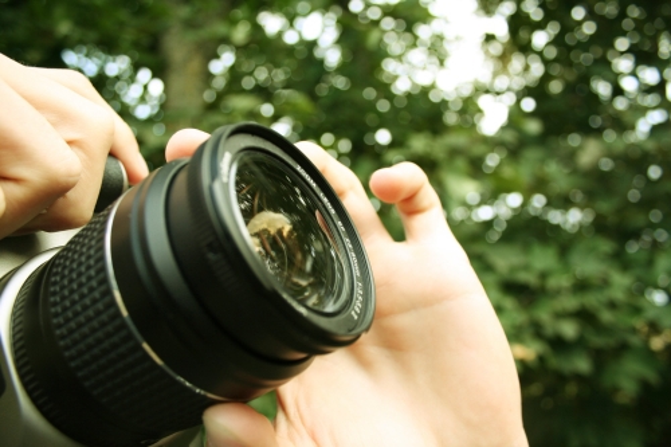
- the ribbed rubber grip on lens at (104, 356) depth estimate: 9.0 inches
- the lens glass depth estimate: 10.2 inches
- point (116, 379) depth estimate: 9.0 inches
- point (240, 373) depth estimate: 8.9 inches
